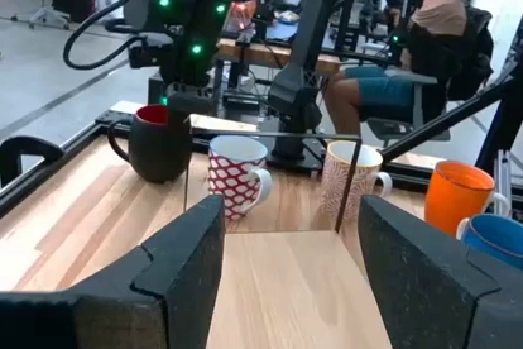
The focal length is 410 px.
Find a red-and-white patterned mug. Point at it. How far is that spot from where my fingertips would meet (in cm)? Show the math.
Where the fingertips would meet: at (298, 214), depth ≈ 11.0 cm
Red-and-white patterned mug: at (239, 176), depth ≈ 56.8 cm
Ahead = object depth - fingertip depth = 56.8 - 11.0 = 45.8 cm
Right of the fingertips ≈ -3.9 cm
Down from the fingertips ≈ 2.7 cm
Total distance = sqrt(ahead^2 + right^2 + down^2) = sqrt(45.8^2 + (-3.9)^2 + 2.7^2) = 46.0 cm
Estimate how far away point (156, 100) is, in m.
2.330
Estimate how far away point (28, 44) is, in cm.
436.2
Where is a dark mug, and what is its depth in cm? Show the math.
Position in the image: (161, 139)
Edges: (138, 110), (175, 178)
Size in the image = sqrt((175 - 138)^2 + (178 - 110)^2) = 77 px
Actual size ≈ 12.5 cm
Depth = focal length * actual size / size in the image = 410 * 12.5 / 77 = 66.6 cm
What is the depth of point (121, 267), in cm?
6.6
